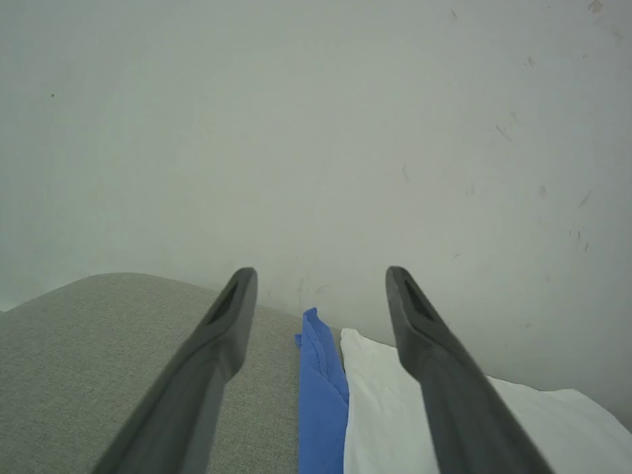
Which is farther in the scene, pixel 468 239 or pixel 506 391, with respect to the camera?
pixel 468 239

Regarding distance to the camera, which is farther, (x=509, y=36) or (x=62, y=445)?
(x=509, y=36)

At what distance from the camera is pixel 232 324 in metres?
0.083

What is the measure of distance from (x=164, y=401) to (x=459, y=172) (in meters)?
0.507

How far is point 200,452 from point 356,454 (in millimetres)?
245

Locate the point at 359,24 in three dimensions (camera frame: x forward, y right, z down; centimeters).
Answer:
(46.6, 6.2, -30.8)

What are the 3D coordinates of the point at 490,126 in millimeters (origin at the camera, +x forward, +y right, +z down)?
(462, 253, -161)

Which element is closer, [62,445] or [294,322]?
[62,445]

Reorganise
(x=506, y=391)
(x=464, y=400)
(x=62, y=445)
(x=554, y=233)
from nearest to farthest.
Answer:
(x=464, y=400)
(x=62, y=445)
(x=506, y=391)
(x=554, y=233)

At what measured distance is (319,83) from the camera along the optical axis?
50.1cm

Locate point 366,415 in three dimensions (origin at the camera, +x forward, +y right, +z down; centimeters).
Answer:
(30.7, 4.7, 16.5)

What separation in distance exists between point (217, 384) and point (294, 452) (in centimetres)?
22.8

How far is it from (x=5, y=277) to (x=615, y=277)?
1199mm

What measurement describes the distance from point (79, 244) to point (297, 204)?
0.471m

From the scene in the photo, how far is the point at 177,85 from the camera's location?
551 millimetres

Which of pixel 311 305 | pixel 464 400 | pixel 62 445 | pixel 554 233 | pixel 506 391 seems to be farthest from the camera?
pixel 311 305

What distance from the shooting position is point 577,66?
0.418 metres

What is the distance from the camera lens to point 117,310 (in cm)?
40.5

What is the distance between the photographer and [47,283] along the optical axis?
73.3cm

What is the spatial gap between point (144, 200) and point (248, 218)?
0.205 m

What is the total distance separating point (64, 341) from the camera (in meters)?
0.337

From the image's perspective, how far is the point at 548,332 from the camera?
0.526 m

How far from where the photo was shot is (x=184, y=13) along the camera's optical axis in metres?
0.517
